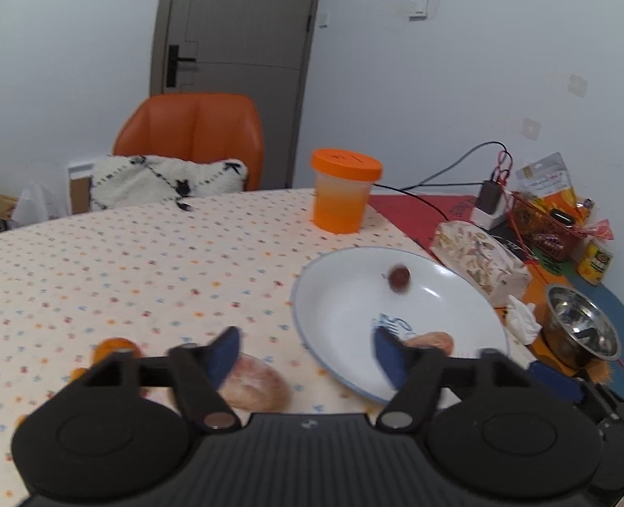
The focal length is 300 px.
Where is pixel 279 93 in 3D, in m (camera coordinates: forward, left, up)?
(1.572, 0.184, 0.929)

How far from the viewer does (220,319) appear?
0.869ft

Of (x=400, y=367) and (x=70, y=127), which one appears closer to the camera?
(x=400, y=367)

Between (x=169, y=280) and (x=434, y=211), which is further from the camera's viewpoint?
(x=434, y=211)

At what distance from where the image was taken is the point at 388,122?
43.47 inches

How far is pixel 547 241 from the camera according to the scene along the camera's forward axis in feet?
1.729

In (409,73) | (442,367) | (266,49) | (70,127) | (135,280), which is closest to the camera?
(442,367)

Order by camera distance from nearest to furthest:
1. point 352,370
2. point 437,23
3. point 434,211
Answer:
point 352,370 < point 434,211 < point 437,23

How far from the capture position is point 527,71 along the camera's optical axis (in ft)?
1.826

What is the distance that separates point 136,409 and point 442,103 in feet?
3.549

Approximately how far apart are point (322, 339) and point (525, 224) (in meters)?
0.616

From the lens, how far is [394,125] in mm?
1076

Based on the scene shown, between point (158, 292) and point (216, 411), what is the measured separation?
25.4 cm

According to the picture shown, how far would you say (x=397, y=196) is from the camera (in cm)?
63.0

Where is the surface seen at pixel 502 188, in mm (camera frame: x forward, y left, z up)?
(549, -411, 143)

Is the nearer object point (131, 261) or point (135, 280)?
point (135, 280)

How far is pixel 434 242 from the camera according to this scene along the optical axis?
42.7 cm

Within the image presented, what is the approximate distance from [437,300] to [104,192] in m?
0.816

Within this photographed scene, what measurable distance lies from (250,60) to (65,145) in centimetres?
110.5

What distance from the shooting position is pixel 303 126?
5.566ft

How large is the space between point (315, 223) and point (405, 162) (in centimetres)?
77.1

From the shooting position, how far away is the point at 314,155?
0.406 meters

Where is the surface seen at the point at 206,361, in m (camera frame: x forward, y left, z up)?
(0.099, 0.038, -0.039)
